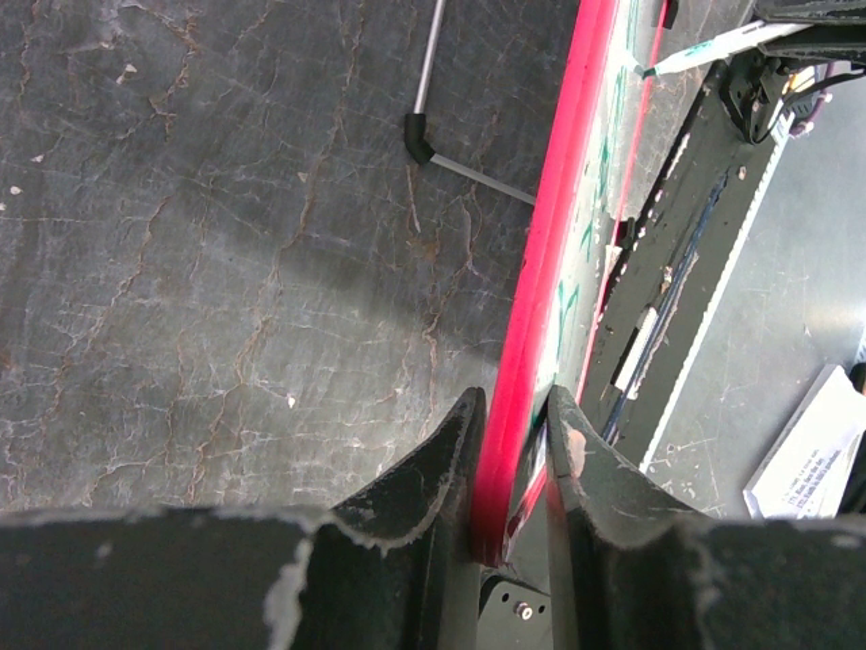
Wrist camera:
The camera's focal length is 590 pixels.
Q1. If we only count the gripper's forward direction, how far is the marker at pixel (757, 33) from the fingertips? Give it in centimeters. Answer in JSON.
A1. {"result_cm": 18.2}

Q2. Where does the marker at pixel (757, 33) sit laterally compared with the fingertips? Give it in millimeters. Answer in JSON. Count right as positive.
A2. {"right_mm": 108}

